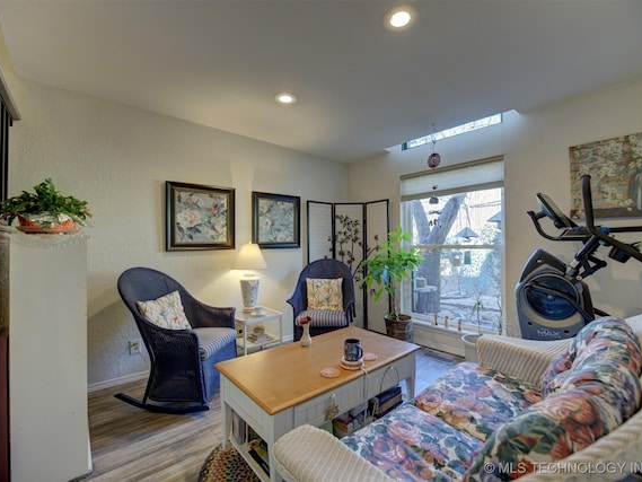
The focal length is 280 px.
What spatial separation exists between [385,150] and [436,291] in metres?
1.99

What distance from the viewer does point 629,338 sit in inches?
41.4

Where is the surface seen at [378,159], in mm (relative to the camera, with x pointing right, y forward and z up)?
(834, 4057, 1172)

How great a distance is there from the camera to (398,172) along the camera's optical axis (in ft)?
12.4

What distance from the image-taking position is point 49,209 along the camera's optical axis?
4.98 ft

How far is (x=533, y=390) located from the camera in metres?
1.51

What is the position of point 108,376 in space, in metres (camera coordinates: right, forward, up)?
(-1.86, 2.55, -1.19)

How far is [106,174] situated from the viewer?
2.55 metres

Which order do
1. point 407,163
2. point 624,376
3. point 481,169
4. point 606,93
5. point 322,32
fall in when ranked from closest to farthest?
point 624,376
point 322,32
point 606,93
point 481,169
point 407,163

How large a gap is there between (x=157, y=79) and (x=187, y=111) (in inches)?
20.7

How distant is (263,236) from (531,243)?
9.37 ft

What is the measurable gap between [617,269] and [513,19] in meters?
2.07

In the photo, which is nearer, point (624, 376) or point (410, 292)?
point (624, 376)

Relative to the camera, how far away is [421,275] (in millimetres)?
3650

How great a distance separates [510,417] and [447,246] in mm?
2254

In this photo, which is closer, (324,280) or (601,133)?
(601,133)

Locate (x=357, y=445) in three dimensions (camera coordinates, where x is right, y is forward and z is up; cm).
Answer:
(15, 115, -83)

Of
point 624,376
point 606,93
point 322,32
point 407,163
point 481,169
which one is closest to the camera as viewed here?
point 624,376

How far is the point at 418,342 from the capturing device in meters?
3.57

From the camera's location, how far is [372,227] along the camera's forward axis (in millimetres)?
4099

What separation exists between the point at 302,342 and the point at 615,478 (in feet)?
5.62

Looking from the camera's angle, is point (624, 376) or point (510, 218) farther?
point (510, 218)

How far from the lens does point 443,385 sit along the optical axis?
1597mm
